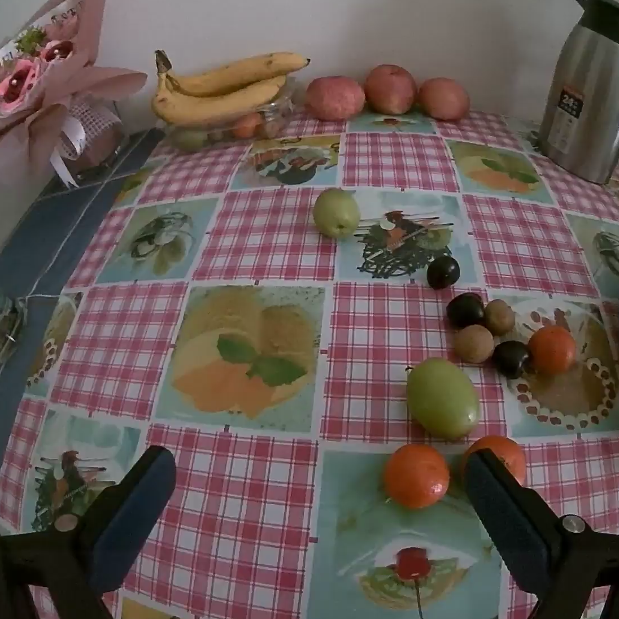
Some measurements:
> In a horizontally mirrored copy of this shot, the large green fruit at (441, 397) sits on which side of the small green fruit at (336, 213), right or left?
left
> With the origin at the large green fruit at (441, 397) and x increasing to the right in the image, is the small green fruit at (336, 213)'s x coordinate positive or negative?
negative
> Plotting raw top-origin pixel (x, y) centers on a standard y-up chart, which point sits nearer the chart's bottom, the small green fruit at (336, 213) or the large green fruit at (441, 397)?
the small green fruit
